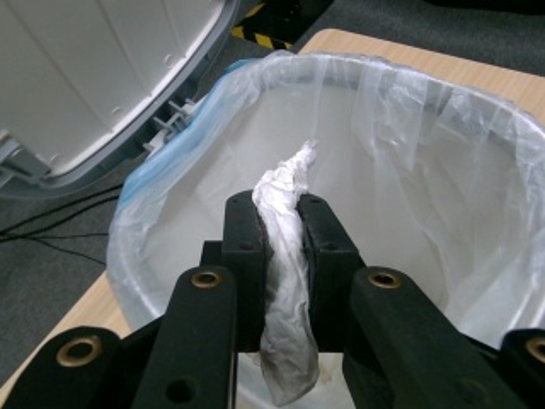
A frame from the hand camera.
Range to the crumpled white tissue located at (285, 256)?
Roughly 4 in.
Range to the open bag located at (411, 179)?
Roughly 10 in.
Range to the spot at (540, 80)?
Roughly 19 in.
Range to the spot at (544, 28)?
Roughly 55 in.
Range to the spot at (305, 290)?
Roughly 3 in.
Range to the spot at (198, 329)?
Roughly 2 in.
